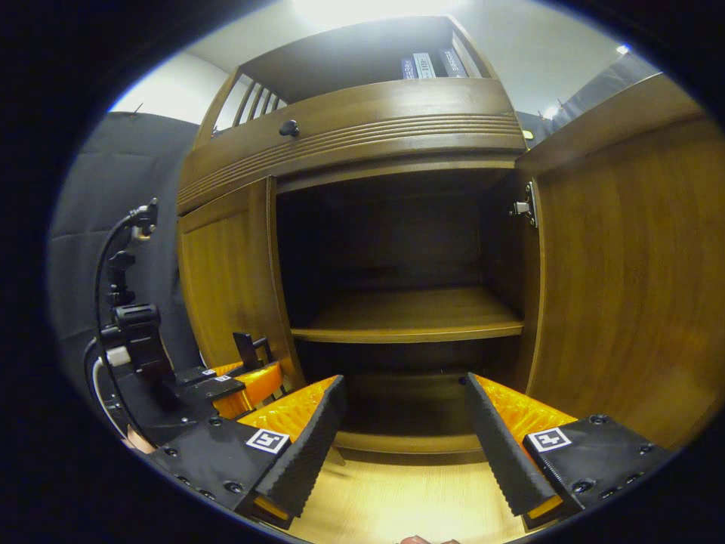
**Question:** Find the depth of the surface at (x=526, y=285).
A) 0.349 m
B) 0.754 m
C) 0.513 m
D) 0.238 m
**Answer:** D

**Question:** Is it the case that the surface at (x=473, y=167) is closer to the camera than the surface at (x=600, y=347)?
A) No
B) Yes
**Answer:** A

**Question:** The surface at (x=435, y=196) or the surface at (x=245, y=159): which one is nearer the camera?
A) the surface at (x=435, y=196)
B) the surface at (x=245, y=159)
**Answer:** B

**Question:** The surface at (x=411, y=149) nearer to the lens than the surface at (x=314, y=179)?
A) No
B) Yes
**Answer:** B

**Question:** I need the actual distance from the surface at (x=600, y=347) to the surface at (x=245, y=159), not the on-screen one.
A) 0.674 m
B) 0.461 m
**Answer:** B

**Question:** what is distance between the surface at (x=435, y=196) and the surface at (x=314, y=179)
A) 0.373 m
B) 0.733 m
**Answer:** A

